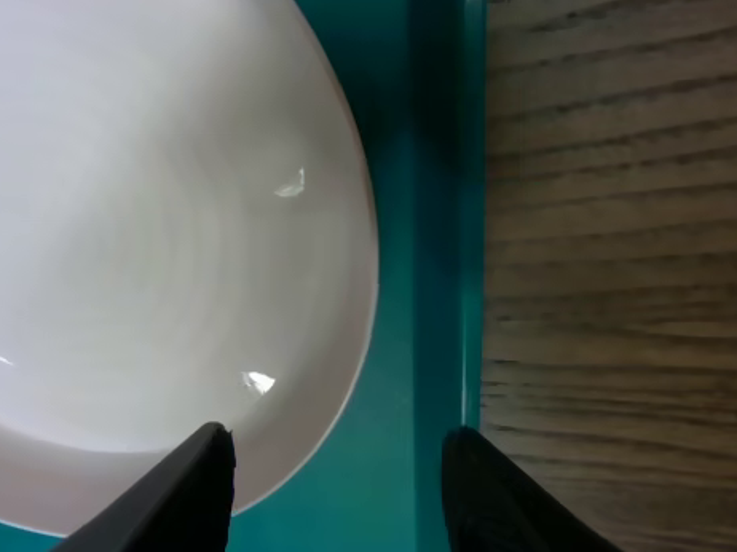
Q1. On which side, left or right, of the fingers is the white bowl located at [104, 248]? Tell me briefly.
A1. Left for the white bowl.

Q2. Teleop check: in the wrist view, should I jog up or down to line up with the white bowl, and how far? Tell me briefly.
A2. A correction of 0.6 in up.

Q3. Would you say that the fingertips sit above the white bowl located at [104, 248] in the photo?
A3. No.

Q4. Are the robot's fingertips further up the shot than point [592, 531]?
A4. Yes.

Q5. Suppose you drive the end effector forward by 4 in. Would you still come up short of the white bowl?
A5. no

